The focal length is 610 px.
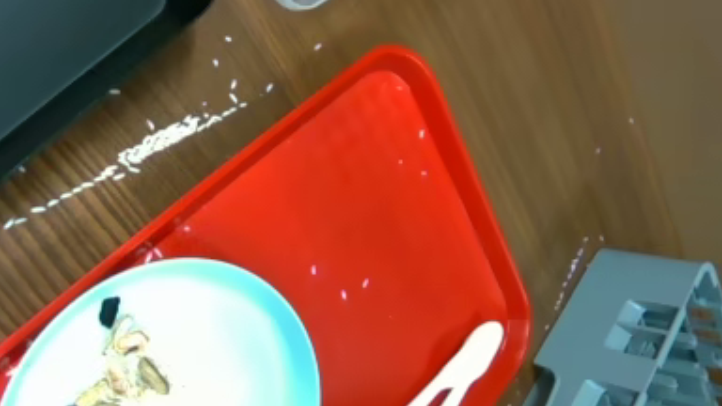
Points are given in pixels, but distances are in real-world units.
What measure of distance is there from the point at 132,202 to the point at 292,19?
0.153m

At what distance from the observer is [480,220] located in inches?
19.52

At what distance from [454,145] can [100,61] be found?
0.848 feet

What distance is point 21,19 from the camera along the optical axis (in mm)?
281

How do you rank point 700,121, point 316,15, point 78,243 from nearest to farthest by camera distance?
1. point 78,243
2. point 316,15
3. point 700,121

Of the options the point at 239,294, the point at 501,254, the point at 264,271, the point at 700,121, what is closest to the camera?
the point at 239,294

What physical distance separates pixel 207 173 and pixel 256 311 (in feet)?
0.274

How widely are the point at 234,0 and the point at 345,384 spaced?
25.5 centimetres

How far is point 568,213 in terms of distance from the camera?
60.1 cm

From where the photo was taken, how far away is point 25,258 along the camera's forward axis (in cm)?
28.1

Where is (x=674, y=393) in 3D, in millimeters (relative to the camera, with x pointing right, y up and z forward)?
(358, -219, 701)

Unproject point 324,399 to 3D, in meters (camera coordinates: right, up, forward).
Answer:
(-0.025, -0.131, 0.399)

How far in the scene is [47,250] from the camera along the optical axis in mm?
288

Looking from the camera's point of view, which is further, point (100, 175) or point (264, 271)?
point (264, 271)

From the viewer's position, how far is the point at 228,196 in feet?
1.152

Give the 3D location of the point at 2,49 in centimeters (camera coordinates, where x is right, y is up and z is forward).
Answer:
(-16.5, 7.1, 27.6)

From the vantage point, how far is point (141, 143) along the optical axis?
0.320 m

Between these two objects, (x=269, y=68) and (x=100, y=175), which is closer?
(x=100, y=175)

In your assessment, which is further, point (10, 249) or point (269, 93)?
point (269, 93)

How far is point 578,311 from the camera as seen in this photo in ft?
1.913

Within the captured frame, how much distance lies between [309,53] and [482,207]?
18.8 cm

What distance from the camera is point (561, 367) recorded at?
1.787 feet

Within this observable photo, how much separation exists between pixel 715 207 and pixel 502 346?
1.165 feet
